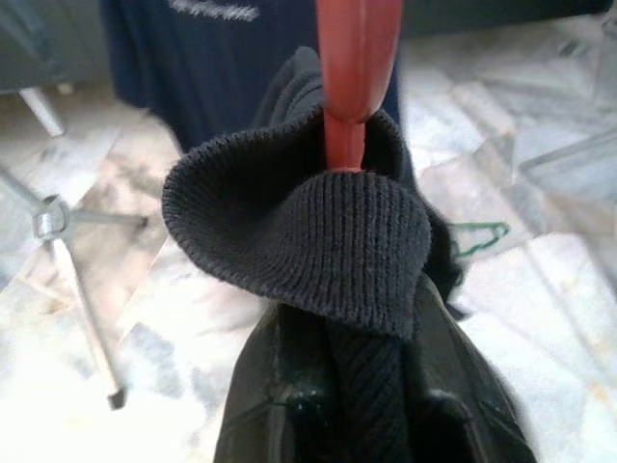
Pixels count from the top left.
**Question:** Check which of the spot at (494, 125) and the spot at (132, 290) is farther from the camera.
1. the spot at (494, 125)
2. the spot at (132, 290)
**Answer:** 1

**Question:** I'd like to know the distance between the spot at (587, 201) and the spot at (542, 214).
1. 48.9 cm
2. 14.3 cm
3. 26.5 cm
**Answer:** 2

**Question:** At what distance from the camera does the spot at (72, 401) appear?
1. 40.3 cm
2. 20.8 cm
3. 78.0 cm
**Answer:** 3

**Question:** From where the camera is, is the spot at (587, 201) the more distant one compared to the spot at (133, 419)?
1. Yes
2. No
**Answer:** 1

